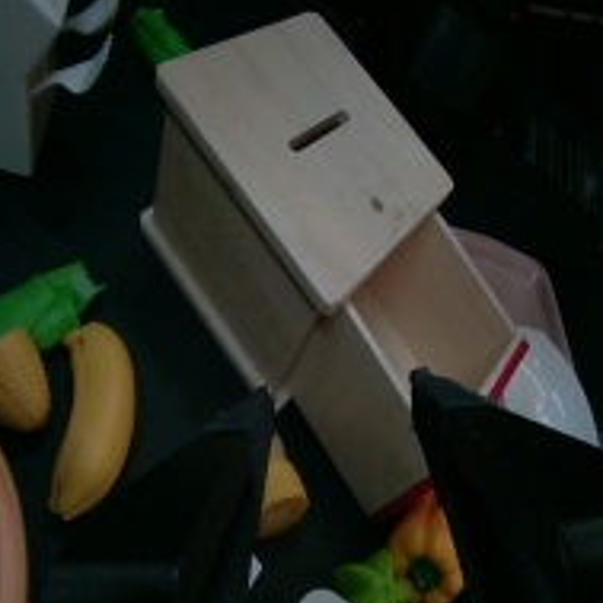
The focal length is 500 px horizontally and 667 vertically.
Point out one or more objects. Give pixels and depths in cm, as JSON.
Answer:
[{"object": "orange pepper", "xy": [409, 566], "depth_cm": 29.2}, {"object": "wooden box", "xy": [291, 183], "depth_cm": 28.2}, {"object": "longer yellow fruit", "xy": [90, 422], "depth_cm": 27.2}, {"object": "squash", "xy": [20, 368], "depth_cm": 26.9}]

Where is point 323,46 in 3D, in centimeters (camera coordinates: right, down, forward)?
(1.5, -13.0, 34.3)

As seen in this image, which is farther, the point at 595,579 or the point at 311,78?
the point at 311,78

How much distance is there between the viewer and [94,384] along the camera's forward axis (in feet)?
0.929

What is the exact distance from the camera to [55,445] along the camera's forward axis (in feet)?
0.936

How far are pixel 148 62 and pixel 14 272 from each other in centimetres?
18.0

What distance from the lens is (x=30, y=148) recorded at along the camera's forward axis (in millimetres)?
332

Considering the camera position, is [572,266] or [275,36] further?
[572,266]

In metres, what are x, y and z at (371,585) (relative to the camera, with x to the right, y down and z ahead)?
(0.040, 0.121, 0.277)

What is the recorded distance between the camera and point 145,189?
0.377 m

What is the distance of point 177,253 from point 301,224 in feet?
0.366

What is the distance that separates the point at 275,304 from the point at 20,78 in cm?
17.6

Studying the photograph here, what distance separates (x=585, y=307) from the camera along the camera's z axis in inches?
21.05

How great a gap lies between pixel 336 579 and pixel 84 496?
0.145 m

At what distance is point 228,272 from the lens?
315 mm

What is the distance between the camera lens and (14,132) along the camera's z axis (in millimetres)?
321

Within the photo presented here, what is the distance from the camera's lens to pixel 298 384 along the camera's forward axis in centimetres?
32.7

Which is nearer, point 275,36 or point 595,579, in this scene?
point 595,579
